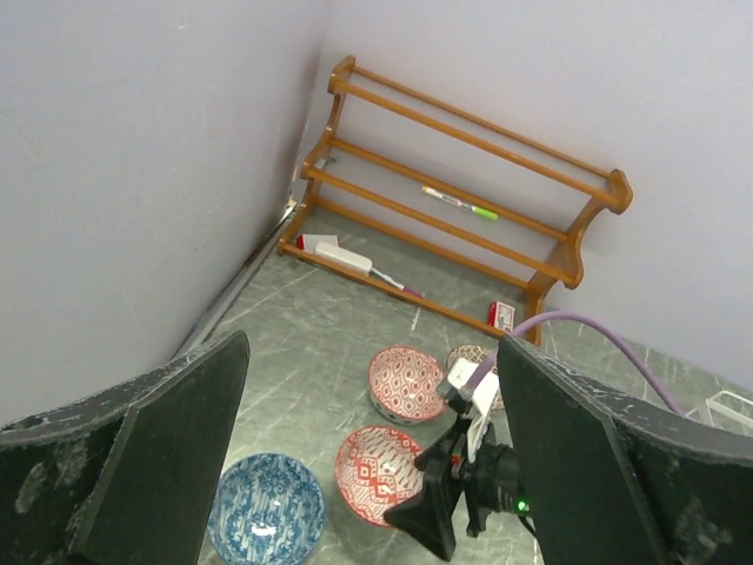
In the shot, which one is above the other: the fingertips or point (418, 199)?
Point (418, 199)
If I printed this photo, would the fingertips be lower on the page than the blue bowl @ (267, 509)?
No
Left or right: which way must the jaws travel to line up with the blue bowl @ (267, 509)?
left
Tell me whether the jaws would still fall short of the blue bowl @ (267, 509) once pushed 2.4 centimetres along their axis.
Yes
